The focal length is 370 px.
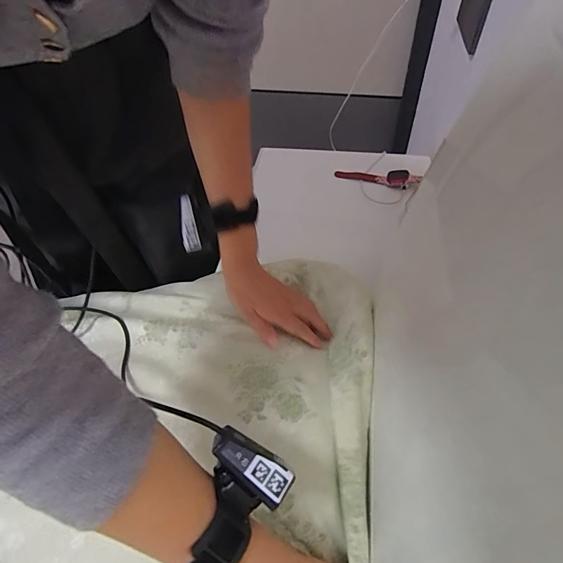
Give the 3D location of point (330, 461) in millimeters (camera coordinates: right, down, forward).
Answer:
(51, 188, 393)

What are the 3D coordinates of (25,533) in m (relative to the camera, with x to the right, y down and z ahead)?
(-0.250, 0.247, 0.383)

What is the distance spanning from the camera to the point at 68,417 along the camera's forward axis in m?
0.226

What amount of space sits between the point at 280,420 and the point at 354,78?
753mm

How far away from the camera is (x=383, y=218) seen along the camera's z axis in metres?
0.862

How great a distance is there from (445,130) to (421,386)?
0.848 meters

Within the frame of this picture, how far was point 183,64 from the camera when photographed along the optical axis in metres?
0.364

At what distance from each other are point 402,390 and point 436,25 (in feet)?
2.970

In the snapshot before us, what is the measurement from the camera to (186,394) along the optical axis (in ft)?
1.424

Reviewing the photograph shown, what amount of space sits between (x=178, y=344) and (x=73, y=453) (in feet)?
0.870

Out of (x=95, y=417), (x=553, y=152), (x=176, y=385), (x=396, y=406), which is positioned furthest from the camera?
(x=176, y=385)

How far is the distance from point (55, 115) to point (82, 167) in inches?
2.83

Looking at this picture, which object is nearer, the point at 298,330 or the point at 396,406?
the point at 396,406

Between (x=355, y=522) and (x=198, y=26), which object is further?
(x=355, y=522)

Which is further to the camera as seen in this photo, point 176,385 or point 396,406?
point 176,385

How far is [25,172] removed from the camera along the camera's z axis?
1.562 feet

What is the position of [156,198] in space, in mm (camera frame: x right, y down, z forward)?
(-195, -131, 588)

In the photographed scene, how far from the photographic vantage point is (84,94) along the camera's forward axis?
470 mm

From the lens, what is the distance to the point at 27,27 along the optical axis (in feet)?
0.716

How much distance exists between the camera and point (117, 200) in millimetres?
567

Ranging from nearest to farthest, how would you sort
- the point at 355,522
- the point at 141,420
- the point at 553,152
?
the point at 553,152
the point at 141,420
the point at 355,522

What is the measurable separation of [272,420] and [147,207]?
0.382m

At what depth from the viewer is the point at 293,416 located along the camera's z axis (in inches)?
16.22
